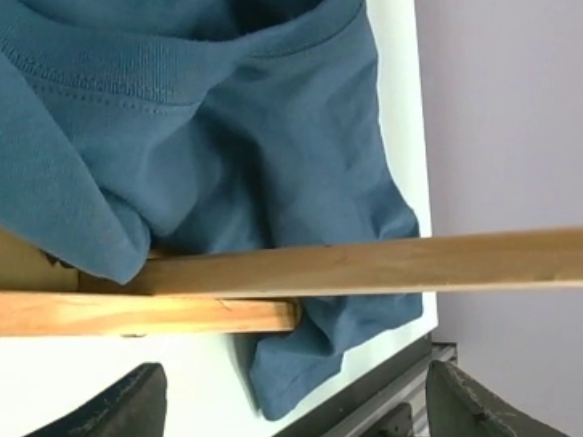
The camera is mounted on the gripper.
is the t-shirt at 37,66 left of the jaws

Yep.

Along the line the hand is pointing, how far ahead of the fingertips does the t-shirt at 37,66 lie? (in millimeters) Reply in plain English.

Along where the gripper points, the separation between its tips and the t-shirt at 37,66 is 76 mm.

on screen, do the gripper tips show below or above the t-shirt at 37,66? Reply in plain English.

In the photo, the gripper tips are below the t-shirt at 37,66.

